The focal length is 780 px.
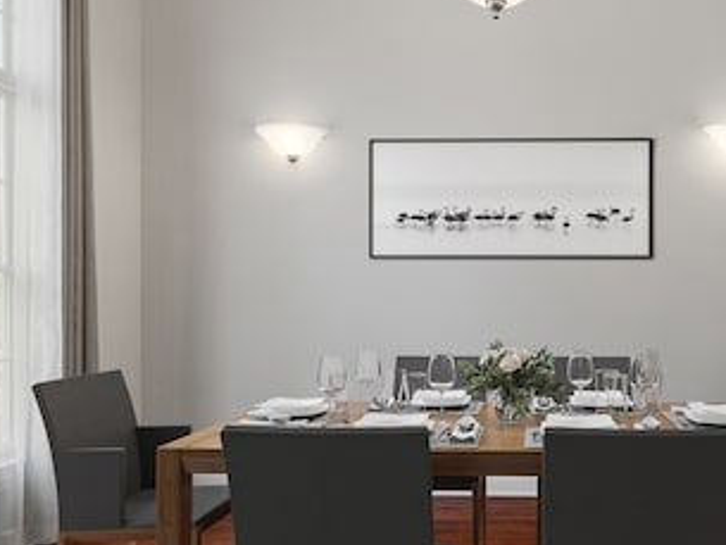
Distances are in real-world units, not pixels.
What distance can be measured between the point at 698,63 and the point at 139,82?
10.2ft

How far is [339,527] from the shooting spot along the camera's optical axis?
1681 mm

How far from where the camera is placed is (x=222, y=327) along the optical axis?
457 centimetres

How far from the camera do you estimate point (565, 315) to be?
4.16m

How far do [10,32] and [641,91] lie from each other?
9.84ft

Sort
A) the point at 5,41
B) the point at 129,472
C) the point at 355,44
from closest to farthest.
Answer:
the point at 129,472 < the point at 5,41 < the point at 355,44

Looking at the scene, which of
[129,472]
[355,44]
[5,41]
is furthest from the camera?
[355,44]

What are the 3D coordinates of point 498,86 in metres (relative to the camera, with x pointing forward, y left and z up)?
(4.26, -0.76, 1.02)

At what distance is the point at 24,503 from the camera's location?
3.71 m

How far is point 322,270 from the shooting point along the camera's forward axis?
14.6 feet

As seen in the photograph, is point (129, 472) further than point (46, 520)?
No

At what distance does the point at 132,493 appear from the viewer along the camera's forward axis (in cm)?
288

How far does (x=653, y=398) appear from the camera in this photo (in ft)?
8.04

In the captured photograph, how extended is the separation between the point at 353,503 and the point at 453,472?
0.44 meters

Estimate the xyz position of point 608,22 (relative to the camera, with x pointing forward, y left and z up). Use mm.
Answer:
(4145, -1347, 1376)

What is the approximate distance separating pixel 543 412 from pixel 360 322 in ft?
6.49

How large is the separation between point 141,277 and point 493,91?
222cm

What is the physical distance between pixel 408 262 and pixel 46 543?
2154mm

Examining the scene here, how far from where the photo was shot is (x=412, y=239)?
14.2ft

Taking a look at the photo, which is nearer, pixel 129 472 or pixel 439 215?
pixel 129 472

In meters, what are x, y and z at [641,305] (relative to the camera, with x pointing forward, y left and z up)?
(4.06, -1.52, -0.18)

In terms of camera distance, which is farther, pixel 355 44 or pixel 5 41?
pixel 355 44

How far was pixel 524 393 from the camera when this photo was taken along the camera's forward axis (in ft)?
7.62
